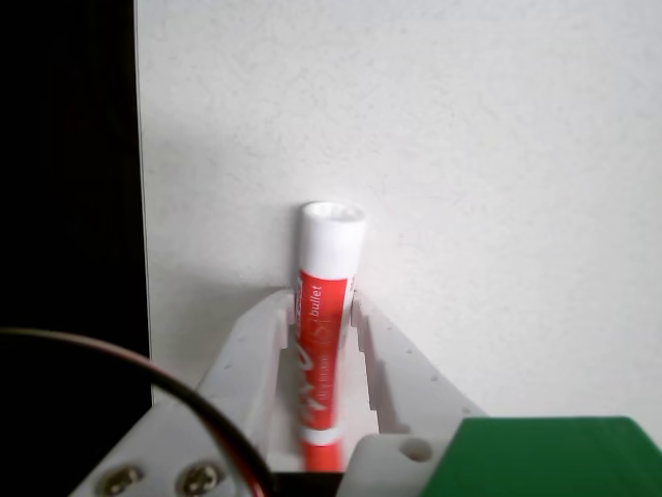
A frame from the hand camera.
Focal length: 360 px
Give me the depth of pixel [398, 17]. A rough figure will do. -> around 11 centimetres
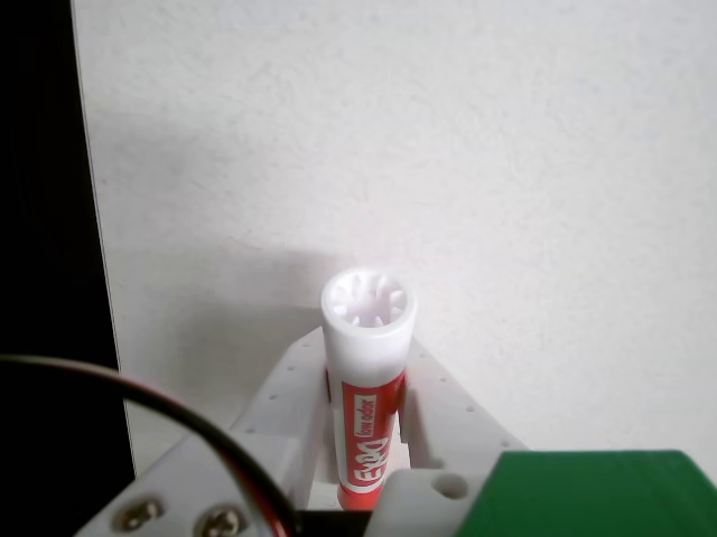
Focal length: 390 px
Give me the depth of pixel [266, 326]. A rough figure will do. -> around 14 centimetres
